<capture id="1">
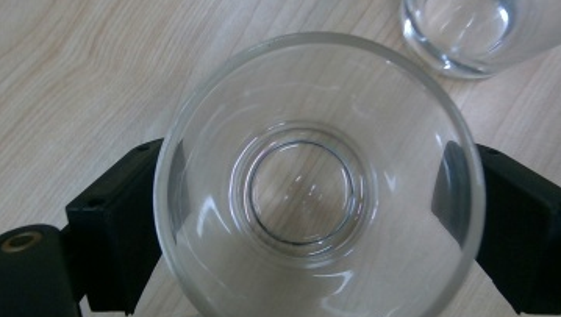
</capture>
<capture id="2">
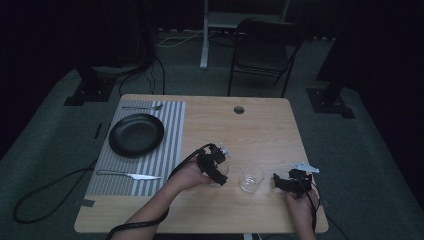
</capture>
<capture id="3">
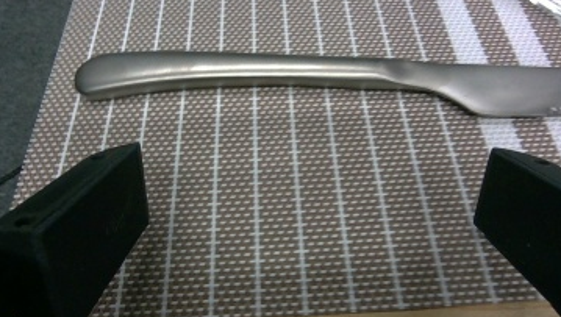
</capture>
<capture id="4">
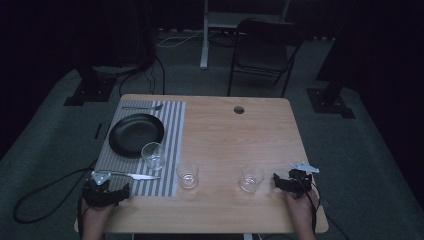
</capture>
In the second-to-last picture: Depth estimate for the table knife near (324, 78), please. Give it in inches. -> 4.7 inches.
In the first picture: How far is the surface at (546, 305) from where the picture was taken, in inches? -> 2.8 inches.
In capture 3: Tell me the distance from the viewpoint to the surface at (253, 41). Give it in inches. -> 5.2 inches.
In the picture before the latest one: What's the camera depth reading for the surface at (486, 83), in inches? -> 4.6 inches.
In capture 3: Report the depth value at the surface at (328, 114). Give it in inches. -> 4.6 inches.
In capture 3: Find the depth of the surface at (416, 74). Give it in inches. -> 4.6 inches.
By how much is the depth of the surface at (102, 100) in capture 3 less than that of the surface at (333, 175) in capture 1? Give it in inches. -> 1.4 inches.
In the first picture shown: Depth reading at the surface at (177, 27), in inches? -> 6.6 inches.
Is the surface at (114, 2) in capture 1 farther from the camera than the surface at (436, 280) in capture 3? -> Yes.
